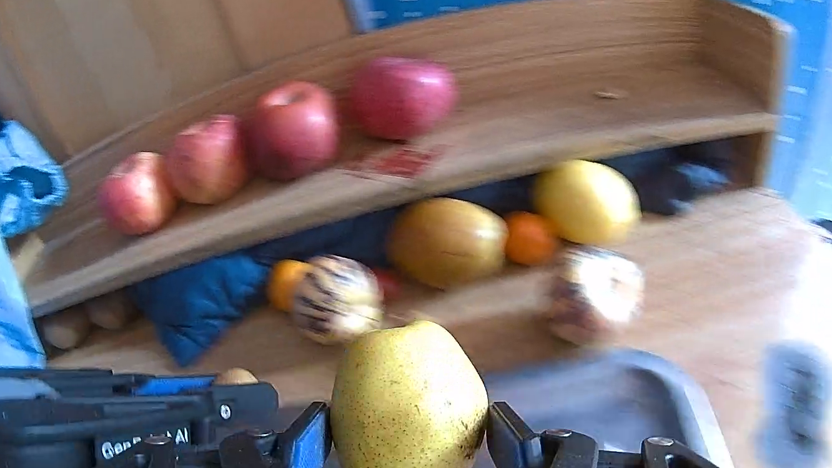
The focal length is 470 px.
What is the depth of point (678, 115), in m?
0.266
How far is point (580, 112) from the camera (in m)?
0.290
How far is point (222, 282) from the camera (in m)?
0.308
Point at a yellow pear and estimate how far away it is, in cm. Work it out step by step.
Pixel: (409, 398)
Opposite edges: (337, 454), (486, 394)
Apparent span = √((486 - 337)² + (454 - 394)²) = 161 px
Actual span ≈ 4.8 cm
Depth = focal length × actual span / apparent span = 470 × 4.8 / 161 = 14.0 cm
